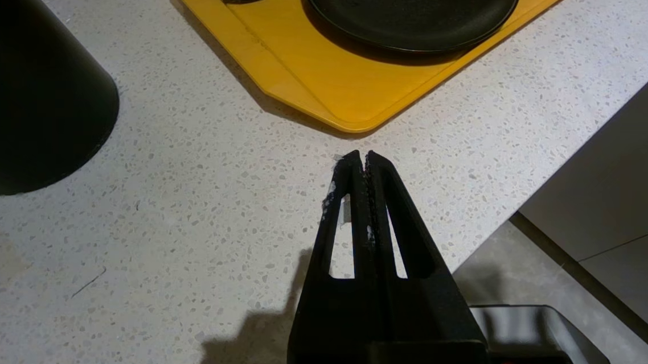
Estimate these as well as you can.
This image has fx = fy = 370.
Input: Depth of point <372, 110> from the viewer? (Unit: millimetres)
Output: 294 mm
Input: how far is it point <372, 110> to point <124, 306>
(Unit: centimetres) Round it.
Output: 22 cm
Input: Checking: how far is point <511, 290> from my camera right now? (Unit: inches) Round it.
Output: 40 in
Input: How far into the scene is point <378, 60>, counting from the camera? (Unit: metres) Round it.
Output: 0.32 m
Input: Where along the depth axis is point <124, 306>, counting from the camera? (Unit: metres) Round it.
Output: 0.23 m
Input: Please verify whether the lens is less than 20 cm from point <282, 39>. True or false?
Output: false
